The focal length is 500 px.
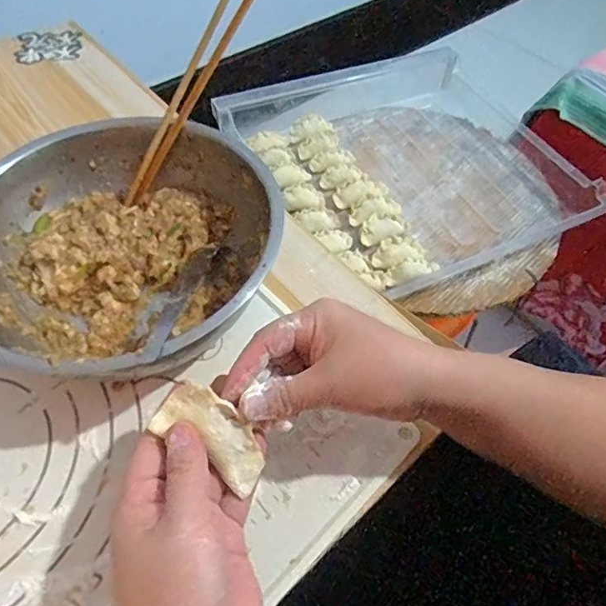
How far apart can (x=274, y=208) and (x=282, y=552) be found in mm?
223

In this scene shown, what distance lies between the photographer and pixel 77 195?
44.0 cm

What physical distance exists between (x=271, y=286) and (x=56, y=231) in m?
0.178

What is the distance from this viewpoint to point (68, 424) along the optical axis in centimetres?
36.1

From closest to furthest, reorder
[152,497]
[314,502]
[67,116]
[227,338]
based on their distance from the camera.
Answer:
[152,497], [314,502], [227,338], [67,116]

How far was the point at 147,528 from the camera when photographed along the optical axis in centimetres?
25.4

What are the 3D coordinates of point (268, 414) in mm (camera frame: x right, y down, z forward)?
(-19, 62, 292)

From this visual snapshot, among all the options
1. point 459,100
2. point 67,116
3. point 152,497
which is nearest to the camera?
point 152,497

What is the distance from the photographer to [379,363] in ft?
0.949

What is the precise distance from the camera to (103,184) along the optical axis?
1.464 feet

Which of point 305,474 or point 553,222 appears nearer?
point 305,474

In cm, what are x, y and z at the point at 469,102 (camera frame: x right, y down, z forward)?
(24.7, -29.7, 70.6)

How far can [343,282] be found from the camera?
432 millimetres

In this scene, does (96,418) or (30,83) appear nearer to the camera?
(96,418)

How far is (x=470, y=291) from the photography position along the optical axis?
551 millimetres

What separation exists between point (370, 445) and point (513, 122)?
0.525 m

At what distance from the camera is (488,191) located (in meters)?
0.635

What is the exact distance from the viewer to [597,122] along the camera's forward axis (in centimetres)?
67.9

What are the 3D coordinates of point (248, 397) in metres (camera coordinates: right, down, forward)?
(-0.029, 0.051, 0.287)

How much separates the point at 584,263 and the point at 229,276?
2.231 feet

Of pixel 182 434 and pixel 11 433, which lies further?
pixel 11 433

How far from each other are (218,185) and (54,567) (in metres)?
0.292

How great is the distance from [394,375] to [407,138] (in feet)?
1.646
